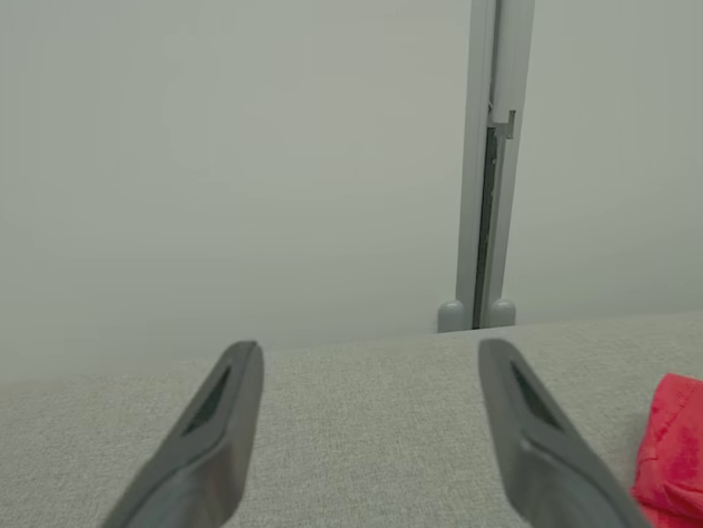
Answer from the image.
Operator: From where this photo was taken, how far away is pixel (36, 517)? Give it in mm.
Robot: 284 mm.
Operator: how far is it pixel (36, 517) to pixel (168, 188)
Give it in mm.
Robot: 470 mm.
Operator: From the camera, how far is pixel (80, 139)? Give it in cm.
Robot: 66.1 cm.
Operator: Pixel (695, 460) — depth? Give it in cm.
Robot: 26.2 cm.
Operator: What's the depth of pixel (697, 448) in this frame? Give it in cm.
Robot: 26.9 cm.
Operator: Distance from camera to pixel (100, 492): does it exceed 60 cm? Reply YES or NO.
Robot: NO.
